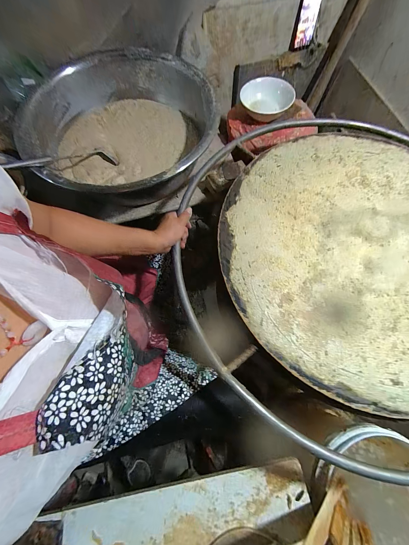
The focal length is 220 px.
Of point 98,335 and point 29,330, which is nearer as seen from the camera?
point 29,330

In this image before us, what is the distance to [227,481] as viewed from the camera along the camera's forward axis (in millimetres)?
477

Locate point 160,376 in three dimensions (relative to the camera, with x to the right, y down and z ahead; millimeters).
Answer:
(-97, 232, 498)

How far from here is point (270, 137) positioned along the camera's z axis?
779mm

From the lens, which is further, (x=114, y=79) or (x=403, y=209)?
(x=114, y=79)

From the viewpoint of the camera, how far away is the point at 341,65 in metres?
0.979

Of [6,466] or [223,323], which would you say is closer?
[6,466]

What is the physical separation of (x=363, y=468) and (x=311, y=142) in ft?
2.249

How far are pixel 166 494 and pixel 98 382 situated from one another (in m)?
0.429

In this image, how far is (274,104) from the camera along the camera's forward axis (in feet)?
2.842

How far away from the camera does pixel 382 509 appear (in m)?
0.525

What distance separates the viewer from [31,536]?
17.14 inches

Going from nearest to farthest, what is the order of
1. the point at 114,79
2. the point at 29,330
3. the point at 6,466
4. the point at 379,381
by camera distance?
the point at 6,466 < the point at 29,330 < the point at 379,381 < the point at 114,79

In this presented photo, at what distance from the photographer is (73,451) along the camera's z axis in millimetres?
206

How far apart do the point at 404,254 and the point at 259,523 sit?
0.631 metres

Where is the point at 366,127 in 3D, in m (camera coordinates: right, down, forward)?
(0.466, -0.420, 0.642)

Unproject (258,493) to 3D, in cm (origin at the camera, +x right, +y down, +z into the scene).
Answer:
(11.3, 46.5, 46.9)

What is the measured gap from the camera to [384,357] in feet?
1.310

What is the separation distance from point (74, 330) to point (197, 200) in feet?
2.150

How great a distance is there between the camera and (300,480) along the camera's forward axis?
1.558 feet

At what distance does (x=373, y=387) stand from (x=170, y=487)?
1.497 feet

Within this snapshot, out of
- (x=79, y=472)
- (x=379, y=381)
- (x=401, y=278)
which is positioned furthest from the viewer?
(x=79, y=472)

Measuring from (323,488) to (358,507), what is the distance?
0.170 m
